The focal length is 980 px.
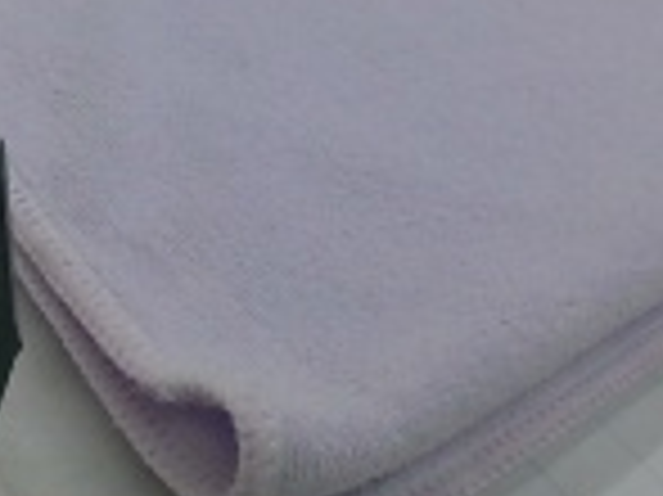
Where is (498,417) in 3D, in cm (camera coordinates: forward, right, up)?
(17.7, 2.9, -2.9)

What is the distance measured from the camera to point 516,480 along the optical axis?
176mm

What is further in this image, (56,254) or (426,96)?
(426,96)

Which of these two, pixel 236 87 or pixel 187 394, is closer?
pixel 187 394

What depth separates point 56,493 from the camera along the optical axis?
14.8 cm

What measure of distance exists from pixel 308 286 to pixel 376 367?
2.1cm

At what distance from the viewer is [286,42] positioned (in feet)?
0.76

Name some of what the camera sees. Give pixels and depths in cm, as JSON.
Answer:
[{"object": "towel", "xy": [381, 92], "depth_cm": 22.8}]

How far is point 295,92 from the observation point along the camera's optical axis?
21.8cm

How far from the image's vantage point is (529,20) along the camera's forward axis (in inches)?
10.82

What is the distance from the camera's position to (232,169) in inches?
7.65

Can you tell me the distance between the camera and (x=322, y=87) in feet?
0.73

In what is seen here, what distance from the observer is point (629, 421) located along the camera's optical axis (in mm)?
193

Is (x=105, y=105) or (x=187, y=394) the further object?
(x=105, y=105)

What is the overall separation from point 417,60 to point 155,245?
0.320 ft

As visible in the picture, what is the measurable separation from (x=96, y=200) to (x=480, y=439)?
8.0 centimetres

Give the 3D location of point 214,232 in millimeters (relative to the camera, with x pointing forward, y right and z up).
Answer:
(182, -22, 3)

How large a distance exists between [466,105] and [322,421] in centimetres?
11.4
